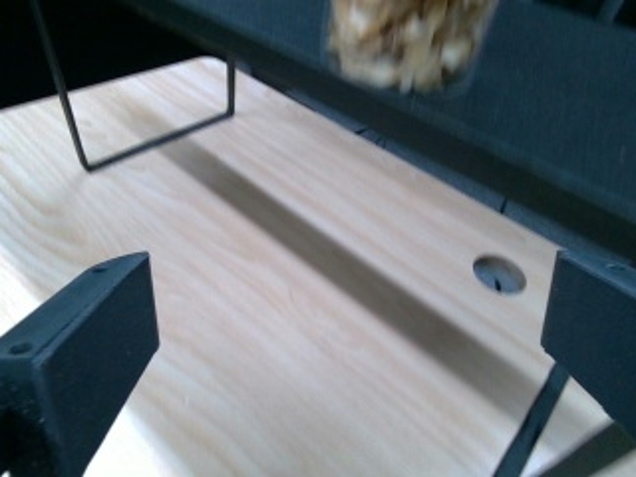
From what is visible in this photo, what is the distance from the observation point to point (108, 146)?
50.9cm

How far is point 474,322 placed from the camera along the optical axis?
0.399 metres

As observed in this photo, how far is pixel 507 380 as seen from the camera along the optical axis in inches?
14.18

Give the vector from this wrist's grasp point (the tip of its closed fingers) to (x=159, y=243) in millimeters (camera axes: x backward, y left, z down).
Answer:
(-302, 159, -2)

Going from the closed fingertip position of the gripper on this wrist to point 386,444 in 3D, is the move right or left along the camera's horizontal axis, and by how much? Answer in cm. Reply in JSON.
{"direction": "right", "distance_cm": 4.3}

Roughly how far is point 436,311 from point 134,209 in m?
0.316

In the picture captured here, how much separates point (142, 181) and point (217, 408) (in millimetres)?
277

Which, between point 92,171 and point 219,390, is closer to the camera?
point 219,390

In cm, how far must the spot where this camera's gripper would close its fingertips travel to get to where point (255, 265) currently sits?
30.9

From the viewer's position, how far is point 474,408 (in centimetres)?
33.8

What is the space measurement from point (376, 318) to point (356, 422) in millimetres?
97

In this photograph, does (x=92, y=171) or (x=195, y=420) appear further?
(x=92, y=171)

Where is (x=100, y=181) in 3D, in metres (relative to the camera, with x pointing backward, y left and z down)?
(-0.461, 0.236, -0.061)

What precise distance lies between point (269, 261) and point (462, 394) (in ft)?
0.673

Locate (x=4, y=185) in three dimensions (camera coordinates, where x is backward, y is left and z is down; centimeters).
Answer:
(-43.3, 32.2, -5.4)

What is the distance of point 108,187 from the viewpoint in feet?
1.497

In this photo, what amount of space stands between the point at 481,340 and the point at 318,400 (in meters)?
0.159

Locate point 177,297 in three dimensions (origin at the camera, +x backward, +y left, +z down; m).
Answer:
(-0.373, 0.122, 0.051)

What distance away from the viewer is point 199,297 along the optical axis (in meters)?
0.376

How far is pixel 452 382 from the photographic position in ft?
1.158

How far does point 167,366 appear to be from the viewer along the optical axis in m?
0.325

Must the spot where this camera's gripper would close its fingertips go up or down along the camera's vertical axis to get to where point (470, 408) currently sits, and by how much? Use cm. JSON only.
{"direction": "down", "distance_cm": 12.6}

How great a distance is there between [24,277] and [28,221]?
2.83 inches

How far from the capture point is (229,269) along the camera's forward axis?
405 mm
